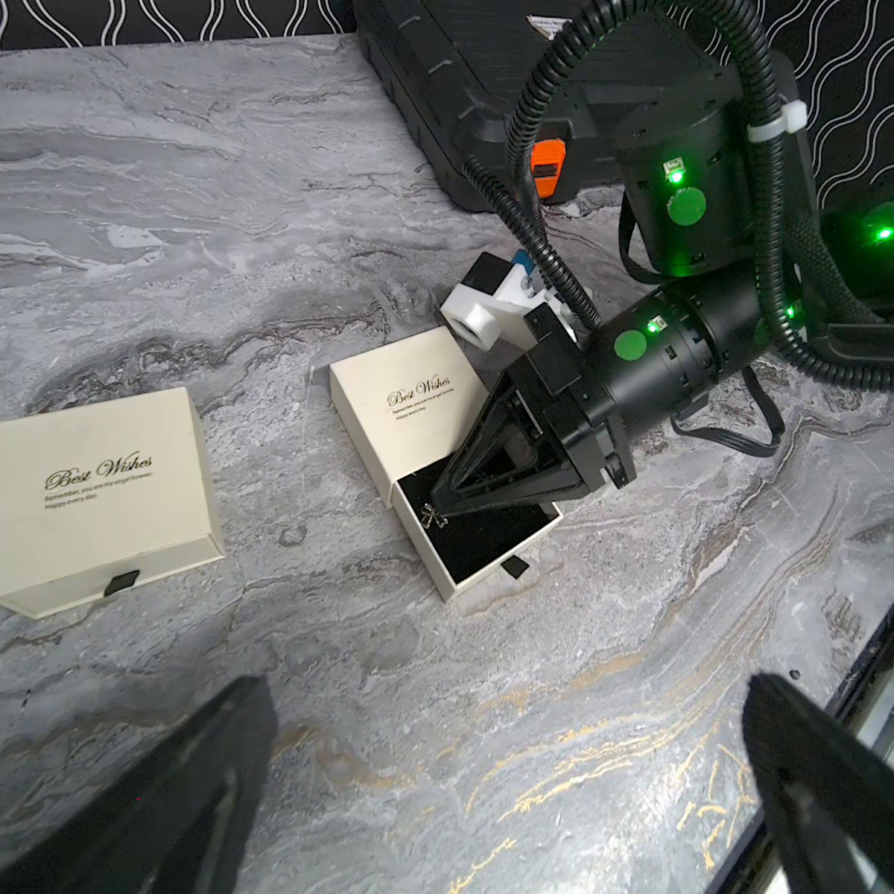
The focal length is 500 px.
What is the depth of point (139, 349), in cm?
30.2
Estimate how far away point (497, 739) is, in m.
0.25
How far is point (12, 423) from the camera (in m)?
0.23
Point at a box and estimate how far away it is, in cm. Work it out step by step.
Pixel: (101, 486)
Opposite edges: (74, 408), (111, 595)
Size in pixels = √((111 − 74)² + (595 − 408)²) = 191 px
Physical size ≈ 8.5 cm
Depth = focal length × physical size / size in pixels = 500 × 8.5 / 191 = 22.3 cm
